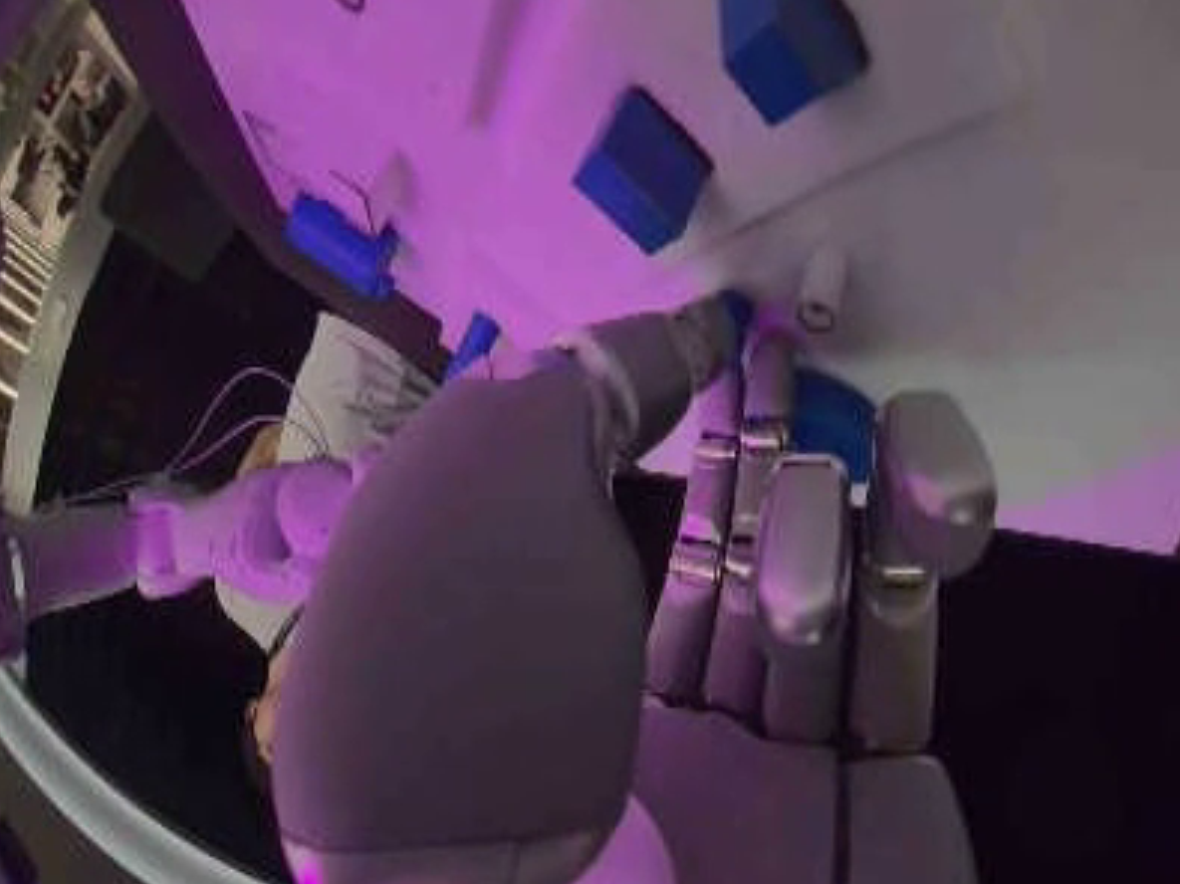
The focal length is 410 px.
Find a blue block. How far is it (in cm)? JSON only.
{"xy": [643, 168], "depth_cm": 7.1}
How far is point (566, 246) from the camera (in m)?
0.135
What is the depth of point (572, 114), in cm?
8.6
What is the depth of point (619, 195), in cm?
7.3
